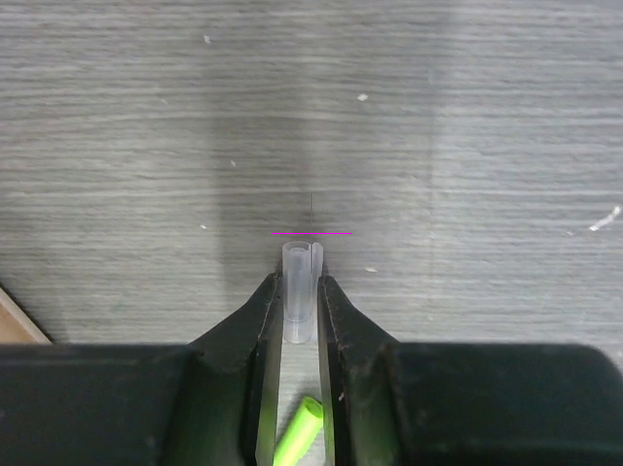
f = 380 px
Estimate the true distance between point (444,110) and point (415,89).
0.5 inches
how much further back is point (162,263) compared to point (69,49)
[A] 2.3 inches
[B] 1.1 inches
B
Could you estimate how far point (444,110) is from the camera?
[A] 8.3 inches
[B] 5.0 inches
B
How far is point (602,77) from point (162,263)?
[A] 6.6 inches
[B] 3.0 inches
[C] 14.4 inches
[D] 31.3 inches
A
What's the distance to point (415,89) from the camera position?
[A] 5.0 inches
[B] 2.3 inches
A
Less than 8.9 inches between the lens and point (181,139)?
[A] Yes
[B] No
A
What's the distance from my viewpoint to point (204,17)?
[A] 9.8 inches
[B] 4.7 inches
B
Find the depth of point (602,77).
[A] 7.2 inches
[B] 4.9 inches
B
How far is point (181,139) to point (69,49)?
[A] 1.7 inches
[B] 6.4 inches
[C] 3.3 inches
A
